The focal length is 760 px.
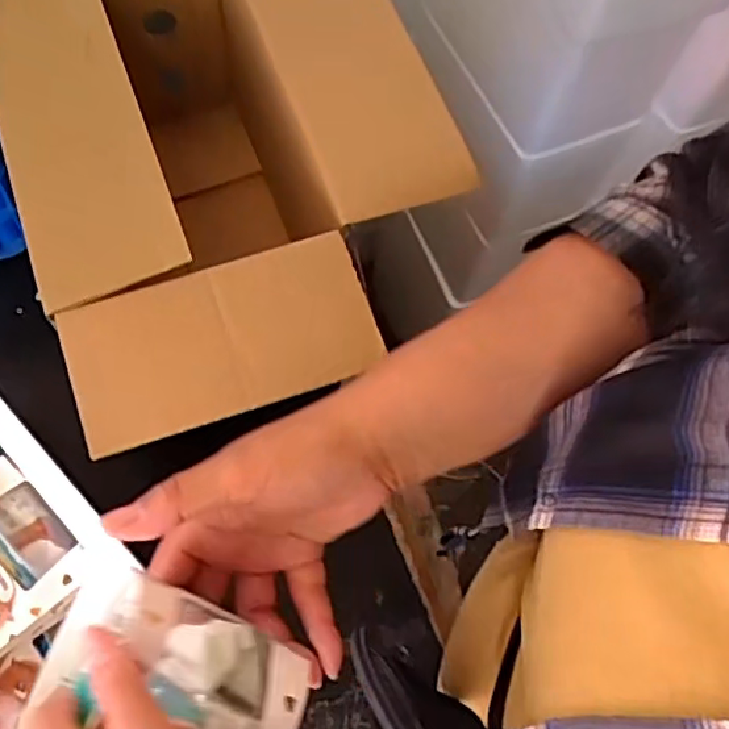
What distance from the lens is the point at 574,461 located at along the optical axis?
301 millimetres

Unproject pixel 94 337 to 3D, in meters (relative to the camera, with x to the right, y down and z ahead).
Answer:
(-0.171, -0.017, 0.461)

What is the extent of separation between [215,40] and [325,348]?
0.352m

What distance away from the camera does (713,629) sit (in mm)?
244

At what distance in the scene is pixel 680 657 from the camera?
0.249 metres

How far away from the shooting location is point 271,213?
72.2cm

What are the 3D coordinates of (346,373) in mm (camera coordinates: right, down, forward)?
(-13, 5, 470)

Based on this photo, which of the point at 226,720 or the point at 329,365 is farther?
the point at 329,365

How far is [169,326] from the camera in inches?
18.57

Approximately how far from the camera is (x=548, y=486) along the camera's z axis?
31.9 cm

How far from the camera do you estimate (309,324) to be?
48.2 centimetres

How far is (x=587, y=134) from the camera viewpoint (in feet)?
2.951

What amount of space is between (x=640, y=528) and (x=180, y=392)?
28.1cm

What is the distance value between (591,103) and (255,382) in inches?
22.23

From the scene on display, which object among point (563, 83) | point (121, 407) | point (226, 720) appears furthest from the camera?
point (563, 83)

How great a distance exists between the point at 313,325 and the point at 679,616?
282mm

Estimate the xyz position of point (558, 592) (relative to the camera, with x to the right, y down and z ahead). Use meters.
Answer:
(0.069, 0.084, 0.292)

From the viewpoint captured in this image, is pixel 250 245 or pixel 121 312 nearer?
pixel 121 312

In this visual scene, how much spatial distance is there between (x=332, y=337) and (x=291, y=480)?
0.554 feet

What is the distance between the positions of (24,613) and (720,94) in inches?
33.38

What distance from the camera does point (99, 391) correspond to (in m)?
0.450

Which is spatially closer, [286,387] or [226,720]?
[226,720]

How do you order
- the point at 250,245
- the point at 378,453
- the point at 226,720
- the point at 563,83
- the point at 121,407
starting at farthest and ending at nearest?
the point at 563,83 > the point at 250,245 > the point at 121,407 > the point at 378,453 > the point at 226,720
